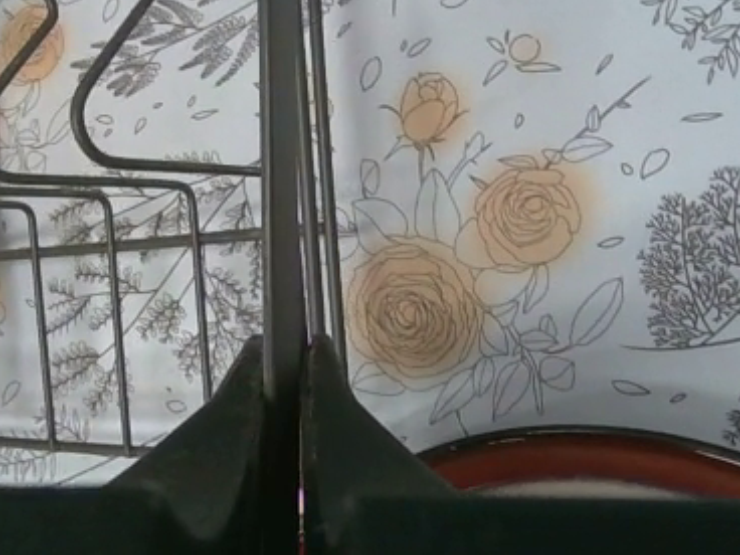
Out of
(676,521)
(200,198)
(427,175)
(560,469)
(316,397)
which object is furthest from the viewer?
(200,198)

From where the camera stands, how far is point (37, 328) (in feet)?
0.868

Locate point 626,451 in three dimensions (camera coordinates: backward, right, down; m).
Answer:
(-0.188, 0.058, 0.040)

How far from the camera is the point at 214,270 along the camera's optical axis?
24.3 centimetres

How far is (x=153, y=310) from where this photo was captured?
25.0cm

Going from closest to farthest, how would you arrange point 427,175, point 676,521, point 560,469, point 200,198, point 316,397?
1. point 676,521
2. point 316,397
3. point 560,469
4. point 427,175
5. point 200,198

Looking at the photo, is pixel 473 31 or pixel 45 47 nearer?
pixel 473 31

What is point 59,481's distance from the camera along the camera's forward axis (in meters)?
0.267

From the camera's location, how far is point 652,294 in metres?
0.205

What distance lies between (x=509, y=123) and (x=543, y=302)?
48 mm

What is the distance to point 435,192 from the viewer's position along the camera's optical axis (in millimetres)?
220

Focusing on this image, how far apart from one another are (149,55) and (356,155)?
0.078 metres

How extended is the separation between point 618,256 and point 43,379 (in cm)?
19.0

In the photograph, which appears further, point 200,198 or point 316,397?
point 200,198

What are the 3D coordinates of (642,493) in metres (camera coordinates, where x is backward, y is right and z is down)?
(-0.193, 0.063, 0.050)

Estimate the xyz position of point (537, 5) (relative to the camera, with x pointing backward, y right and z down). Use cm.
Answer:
(-20.8, 4.3, -7.1)

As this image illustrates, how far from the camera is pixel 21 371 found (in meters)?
0.268

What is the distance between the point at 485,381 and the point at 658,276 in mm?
52

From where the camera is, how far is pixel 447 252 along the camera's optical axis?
8.66 inches

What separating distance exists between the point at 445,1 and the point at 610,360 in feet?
0.344

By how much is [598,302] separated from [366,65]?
9.0 centimetres

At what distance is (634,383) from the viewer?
208mm

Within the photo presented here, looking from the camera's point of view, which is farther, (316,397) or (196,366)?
(196,366)
